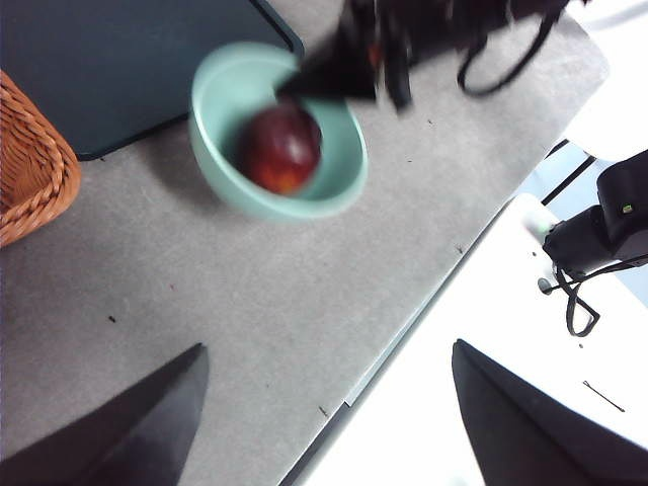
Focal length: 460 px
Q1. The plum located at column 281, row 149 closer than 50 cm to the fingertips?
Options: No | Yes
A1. Yes

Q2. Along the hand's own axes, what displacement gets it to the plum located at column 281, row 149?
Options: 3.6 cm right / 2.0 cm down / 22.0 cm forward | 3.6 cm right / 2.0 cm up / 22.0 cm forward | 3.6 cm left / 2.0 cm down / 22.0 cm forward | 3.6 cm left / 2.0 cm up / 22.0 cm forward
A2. 3.6 cm left / 2.0 cm up / 22.0 cm forward

